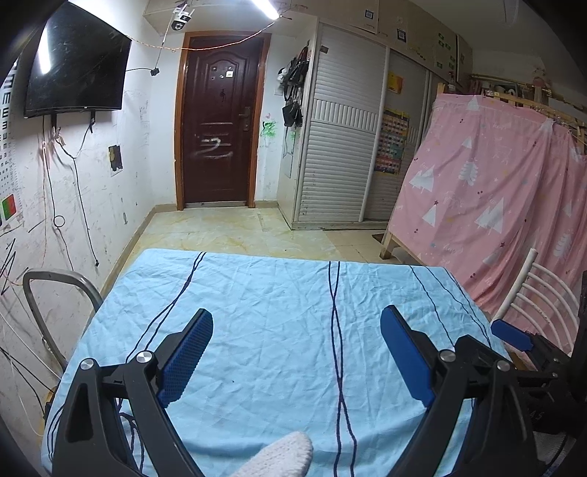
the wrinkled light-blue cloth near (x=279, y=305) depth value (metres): 0.28
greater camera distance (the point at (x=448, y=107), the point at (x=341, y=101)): point at (x=341, y=101)
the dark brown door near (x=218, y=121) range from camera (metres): 2.02
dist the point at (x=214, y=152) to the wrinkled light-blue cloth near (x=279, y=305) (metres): 2.38
